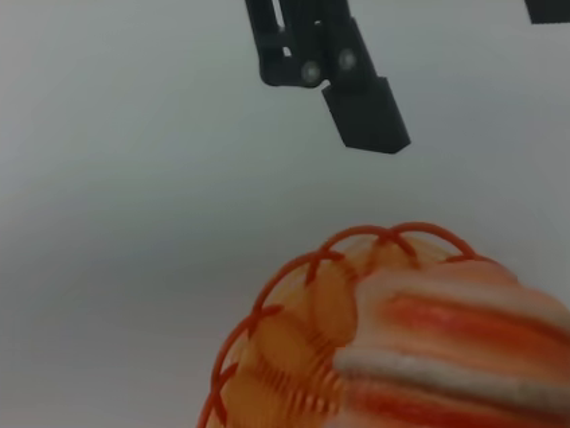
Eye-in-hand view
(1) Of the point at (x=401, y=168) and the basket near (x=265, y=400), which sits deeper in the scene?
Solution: That would be the point at (x=401, y=168).
